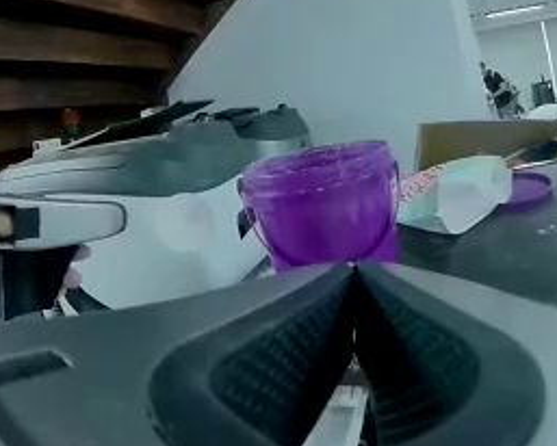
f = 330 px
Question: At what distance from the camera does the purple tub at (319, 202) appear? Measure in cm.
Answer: 29.3 cm

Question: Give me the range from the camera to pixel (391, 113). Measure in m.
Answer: 1.483 m

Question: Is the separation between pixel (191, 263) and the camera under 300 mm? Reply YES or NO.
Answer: NO

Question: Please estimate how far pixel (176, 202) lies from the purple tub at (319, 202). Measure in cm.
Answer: 36.6 cm

